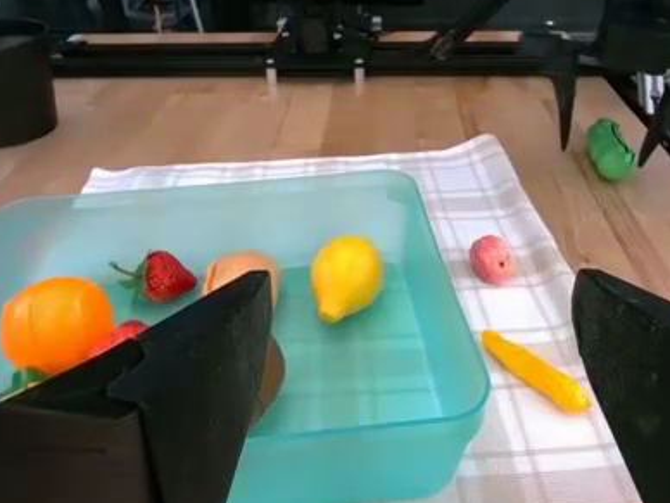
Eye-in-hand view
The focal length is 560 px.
Compared with the jaws, the green pod is off to the right.
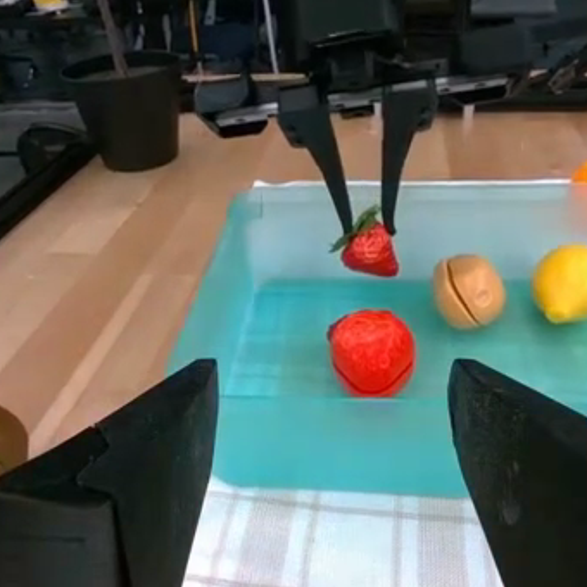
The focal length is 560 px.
Compared with the jaws, the strawberry at <372, 351> is off to the right.
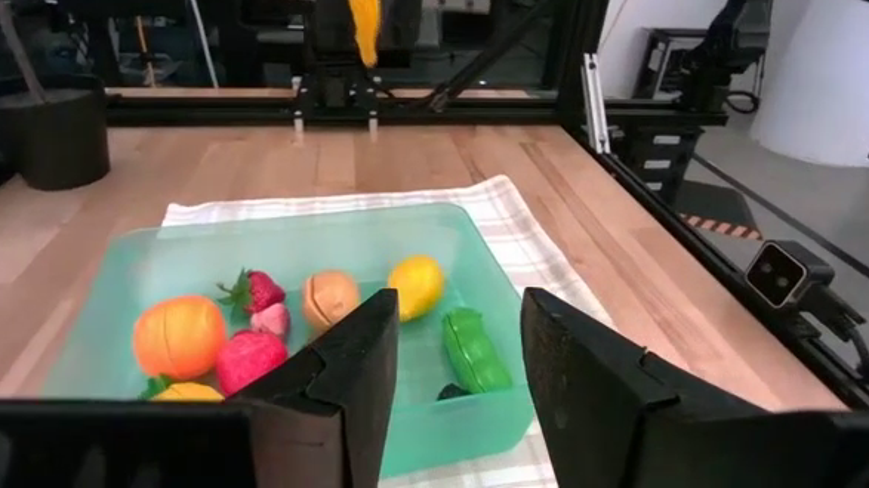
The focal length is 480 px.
Compared with the jaws, the lemon is off to the left.
